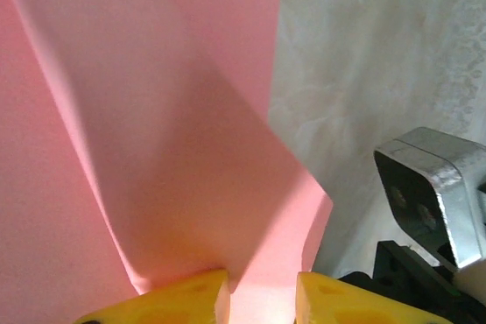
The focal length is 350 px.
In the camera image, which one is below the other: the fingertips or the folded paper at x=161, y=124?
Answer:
the fingertips
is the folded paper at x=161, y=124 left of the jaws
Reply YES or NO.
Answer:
YES
